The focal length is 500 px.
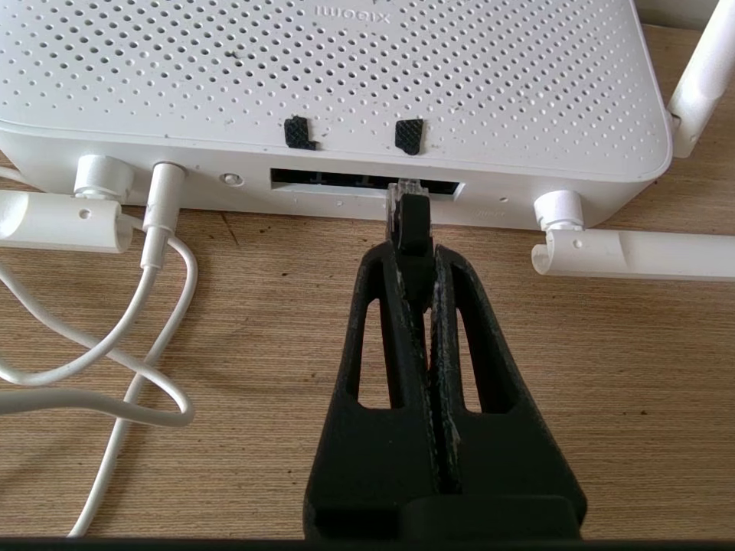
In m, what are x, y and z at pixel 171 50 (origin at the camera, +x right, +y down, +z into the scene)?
(-0.052, -0.060, 0.131)

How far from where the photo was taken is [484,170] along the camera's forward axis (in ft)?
0.438

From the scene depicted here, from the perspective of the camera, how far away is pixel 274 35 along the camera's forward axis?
0.449 ft

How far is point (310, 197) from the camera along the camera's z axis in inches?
5.73

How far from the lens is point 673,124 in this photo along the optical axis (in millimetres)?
162

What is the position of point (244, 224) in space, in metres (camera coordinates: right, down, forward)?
(-0.039, -0.016, 0.155)

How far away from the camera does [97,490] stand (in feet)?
0.397

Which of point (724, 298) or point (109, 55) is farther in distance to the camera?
point (724, 298)

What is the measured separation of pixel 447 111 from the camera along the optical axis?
0.447ft

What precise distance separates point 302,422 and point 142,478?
43mm

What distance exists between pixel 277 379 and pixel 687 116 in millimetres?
155

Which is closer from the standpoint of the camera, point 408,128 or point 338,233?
point 408,128

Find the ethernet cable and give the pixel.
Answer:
(409, 222)

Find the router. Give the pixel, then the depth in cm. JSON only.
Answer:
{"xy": [318, 77], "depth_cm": 13.4}

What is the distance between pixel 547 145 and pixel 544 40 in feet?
0.124

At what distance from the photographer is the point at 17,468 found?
0.402 feet

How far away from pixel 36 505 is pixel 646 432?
16.9 cm

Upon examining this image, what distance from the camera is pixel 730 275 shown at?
144 mm
